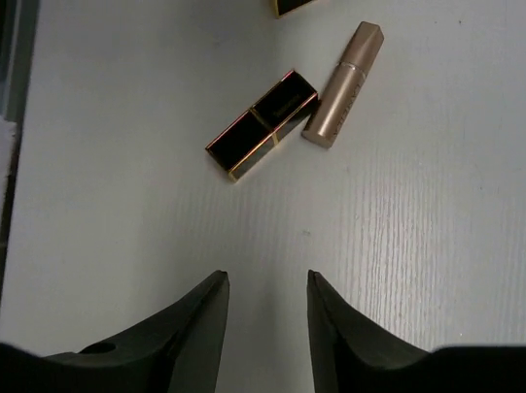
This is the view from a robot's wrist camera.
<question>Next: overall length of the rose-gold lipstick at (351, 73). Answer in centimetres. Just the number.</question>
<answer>8.1</answer>
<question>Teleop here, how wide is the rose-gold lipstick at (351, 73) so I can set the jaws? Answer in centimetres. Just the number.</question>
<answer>1.9</answer>
